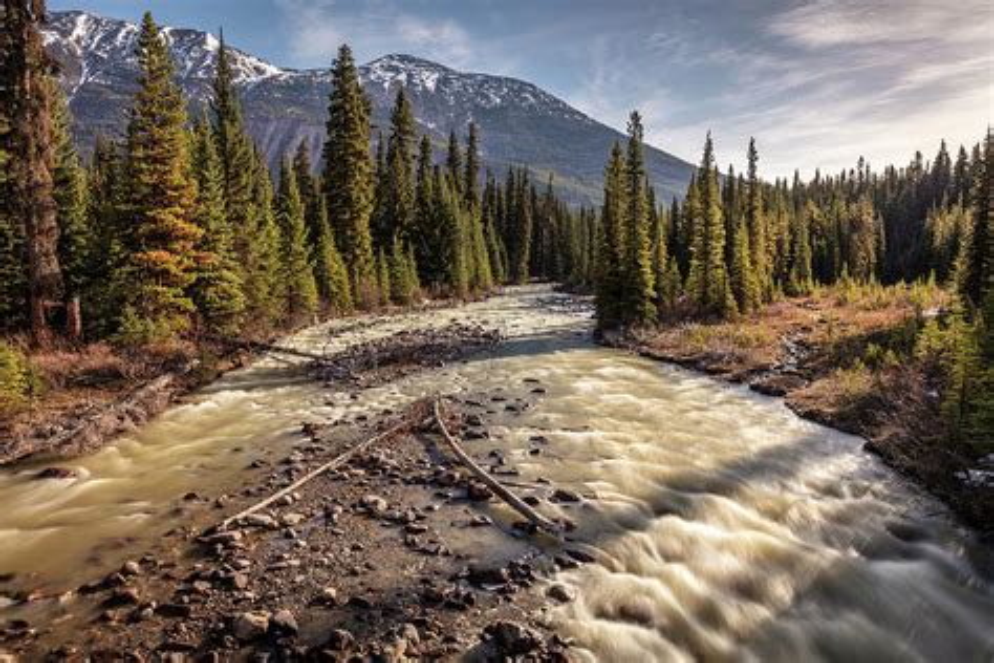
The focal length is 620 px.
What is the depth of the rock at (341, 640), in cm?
730.5
